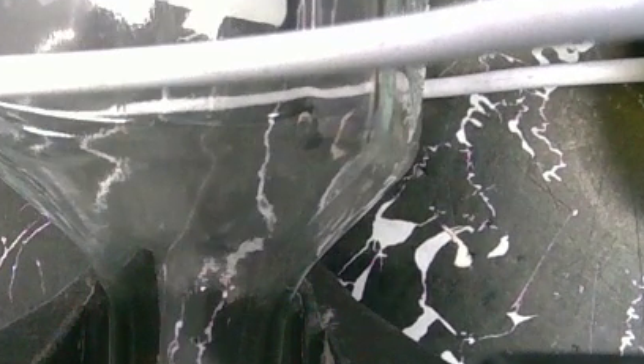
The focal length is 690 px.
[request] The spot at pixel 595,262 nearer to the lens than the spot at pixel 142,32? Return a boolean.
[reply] false
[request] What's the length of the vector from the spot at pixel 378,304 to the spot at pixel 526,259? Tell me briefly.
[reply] Straight line: 3.5 cm.
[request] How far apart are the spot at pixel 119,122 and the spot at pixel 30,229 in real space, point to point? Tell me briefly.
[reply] Roughly 12.4 cm in a straight line.
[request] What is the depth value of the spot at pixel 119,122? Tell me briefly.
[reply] About 7.6 cm.
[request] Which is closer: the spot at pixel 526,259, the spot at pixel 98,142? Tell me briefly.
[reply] Should be the spot at pixel 98,142.
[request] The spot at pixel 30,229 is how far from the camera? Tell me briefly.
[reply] Maybe 18.4 cm.
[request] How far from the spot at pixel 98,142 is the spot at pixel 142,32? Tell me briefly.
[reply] approx 1.4 cm
